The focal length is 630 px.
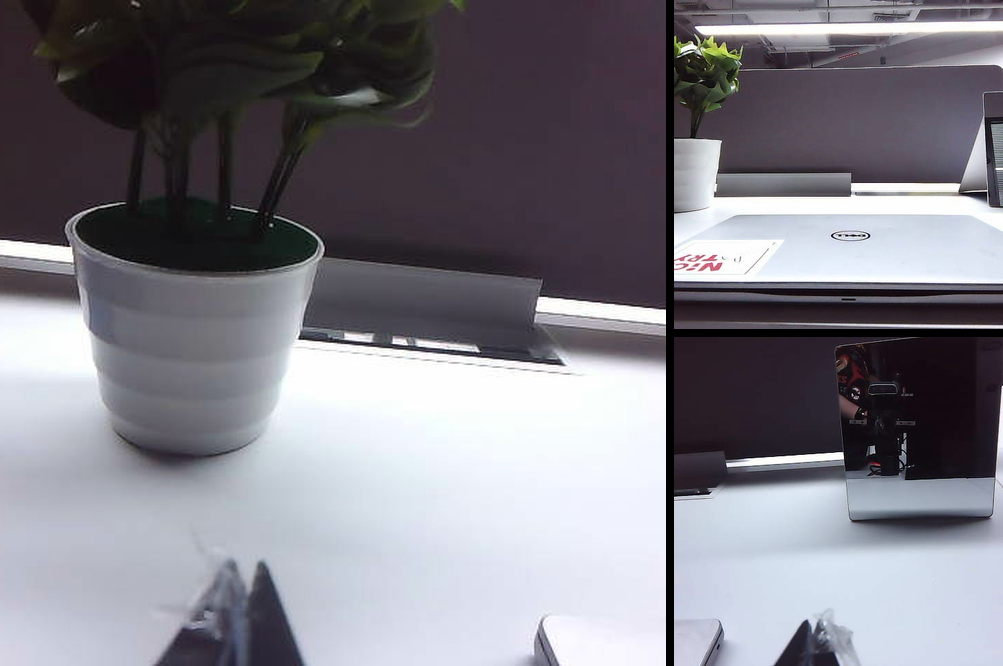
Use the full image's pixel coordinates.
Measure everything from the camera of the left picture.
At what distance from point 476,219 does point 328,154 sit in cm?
17.6

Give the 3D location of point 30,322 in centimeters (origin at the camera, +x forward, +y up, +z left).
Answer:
(55.8, 0.9, 27.3)

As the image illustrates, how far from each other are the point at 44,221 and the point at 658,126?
651 mm

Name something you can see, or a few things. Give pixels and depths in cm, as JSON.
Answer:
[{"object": "laptop", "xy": [639, 639], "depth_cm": 29.5}]

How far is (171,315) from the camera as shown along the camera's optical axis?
0.346 m

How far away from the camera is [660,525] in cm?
40.9

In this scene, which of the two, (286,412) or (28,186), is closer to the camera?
(286,412)

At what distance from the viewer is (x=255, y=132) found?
0.646m

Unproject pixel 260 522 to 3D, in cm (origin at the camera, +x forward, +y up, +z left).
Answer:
(35.9, -10.8, 4.2)

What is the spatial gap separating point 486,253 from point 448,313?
0.269 ft

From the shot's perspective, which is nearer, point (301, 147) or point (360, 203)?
point (301, 147)

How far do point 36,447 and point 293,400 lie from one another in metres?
0.186

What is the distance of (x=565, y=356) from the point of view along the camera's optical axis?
0.642 meters

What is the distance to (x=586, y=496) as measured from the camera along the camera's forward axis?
0.426 metres

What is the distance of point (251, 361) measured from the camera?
0.379 m

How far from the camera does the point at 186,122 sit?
0.328m

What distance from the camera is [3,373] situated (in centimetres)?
47.1

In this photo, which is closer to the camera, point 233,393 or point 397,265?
point 233,393
